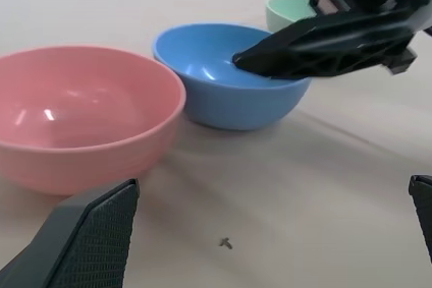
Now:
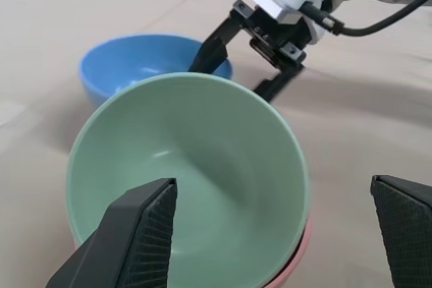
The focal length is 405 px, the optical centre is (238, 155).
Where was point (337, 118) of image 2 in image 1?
[420, 152]
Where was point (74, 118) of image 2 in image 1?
hidden
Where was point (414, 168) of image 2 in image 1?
out of view
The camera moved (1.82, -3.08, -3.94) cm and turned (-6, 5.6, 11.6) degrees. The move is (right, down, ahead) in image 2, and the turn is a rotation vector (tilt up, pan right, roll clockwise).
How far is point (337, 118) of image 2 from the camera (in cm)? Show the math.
Same point in image 1: (420, 152)
Lens distortion: small
Corrected for the turn = (420, 152) rotated by (6, -5.6, -11.6) degrees = (368, 79)
Parallax in y = 79 - 118 = -39 px
Pixels from centre = 79 - 155 = -76 px
Depth = (focal length * move down - pixels from centre * move ahead) / parallax = (405 * (-3.08) - (-76) * (-3.94)) / (-39) = (-1247.4 - 299.44) / (-39) = -1546.84 / (-39) = 39.7 cm
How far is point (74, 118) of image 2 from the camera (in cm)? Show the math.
Same point in image 1: hidden, so can't triangulate
Estimated depth ~ 38.0 cm
